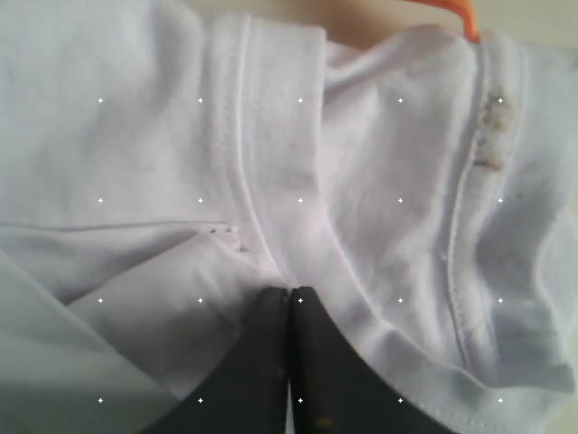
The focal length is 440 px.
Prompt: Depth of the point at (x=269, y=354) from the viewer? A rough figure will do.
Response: 8 centimetres

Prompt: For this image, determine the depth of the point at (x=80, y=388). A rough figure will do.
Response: 10 centimetres

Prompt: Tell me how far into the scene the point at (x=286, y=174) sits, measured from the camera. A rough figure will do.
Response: 11 centimetres

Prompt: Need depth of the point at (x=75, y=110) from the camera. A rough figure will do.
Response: 10 centimetres

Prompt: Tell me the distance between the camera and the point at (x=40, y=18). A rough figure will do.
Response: 10 centimetres

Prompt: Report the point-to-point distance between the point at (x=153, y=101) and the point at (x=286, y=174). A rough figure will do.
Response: 4 centimetres

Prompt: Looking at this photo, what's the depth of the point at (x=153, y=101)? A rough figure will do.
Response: 10 centimetres

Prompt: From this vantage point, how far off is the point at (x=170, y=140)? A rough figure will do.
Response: 11 centimetres

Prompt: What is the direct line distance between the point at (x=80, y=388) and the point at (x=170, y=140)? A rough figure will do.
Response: 6 centimetres

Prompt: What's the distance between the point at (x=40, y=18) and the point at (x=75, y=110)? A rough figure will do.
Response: 2 centimetres

